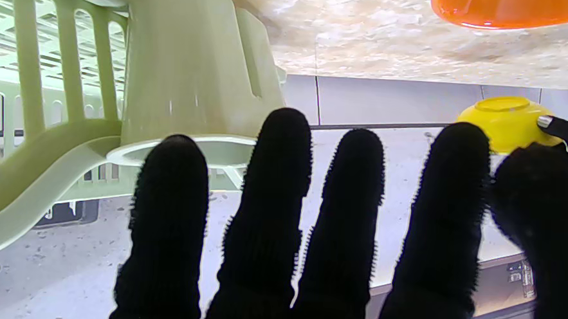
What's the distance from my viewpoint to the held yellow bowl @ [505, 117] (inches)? It's roughly 17.0 inches from the lens.
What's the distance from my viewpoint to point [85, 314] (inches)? It's roughly 21.0 inches from the lens.
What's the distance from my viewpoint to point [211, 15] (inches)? It's roughly 7.9 inches from the lens.
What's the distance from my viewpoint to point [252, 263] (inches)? It's roughly 3.3 inches from the lens.
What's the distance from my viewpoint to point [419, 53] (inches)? It's roughly 21.0 inches from the lens.
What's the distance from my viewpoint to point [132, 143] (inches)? It's roughly 6.9 inches from the lens.
